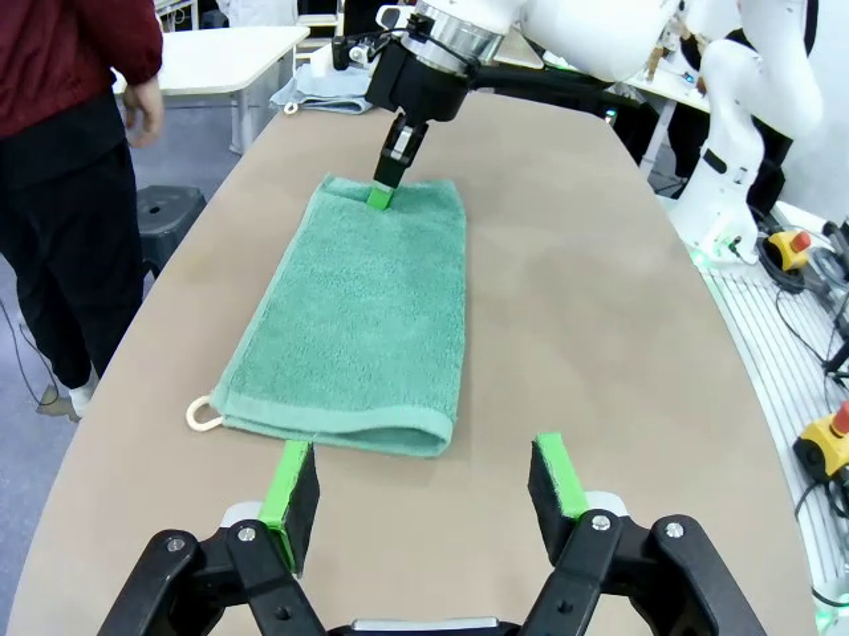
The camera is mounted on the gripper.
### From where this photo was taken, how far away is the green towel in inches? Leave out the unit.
15

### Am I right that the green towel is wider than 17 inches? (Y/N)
N

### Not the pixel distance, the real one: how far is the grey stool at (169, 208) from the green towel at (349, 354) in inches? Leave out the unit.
47

